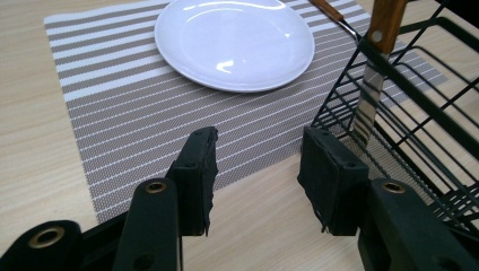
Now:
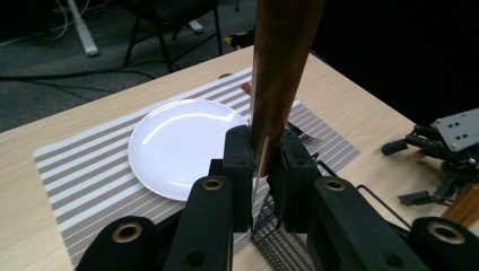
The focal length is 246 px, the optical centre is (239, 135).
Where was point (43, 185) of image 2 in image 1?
[51, 52]
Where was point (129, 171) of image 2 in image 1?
[156, 52]
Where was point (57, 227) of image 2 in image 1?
[62, 96]
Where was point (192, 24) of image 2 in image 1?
out of view
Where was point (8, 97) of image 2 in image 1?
hidden
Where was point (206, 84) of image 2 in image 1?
out of view
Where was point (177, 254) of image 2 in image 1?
on the gripper
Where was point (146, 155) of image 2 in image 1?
[177, 38]
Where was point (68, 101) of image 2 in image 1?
hidden
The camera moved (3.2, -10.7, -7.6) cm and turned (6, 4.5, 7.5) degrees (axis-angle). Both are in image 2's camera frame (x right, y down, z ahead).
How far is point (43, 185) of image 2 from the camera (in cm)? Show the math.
Same point in image 1: (51, 52)
Lens distortion: small
With the camera's turn undone = (51, 52) rotated by (-6, -4.5, -7.5) degrees = (16, 102)
Shift in y = 102 − 185 = -83 px
Pixels from centre = 102 − 135 = -33 px
Depth = (focal length × move down − pixels from centre × move ahead) ÷ shift = (246 × (-10.7) − (-33) × (-7.6)) ÷ (-83) = (-2632.2 − 250.8) ÷ (-83) = -2883 ÷ (-83) = 34.7 cm
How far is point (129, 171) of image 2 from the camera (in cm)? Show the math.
Same point in image 1: (156, 52)
Lens distortion: small
With the camera's turn undone = (156, 52) rotated by (-6, -4.5, -7.5) degrees = (128, 90)
Shift in y = 90 − 171 = -81 px
Pixels from centre = 90 − 135 = -45 px
Depth = (focal length × move down − pixels from centre × move ahead) ÷ shift = (246 × (-10.7) − (-45) × (-7.6)) ÷ (-81) = (-2632.2 − 342) ÷ (-81) = -2974.2 ÷ (-81) = 36.7 cm
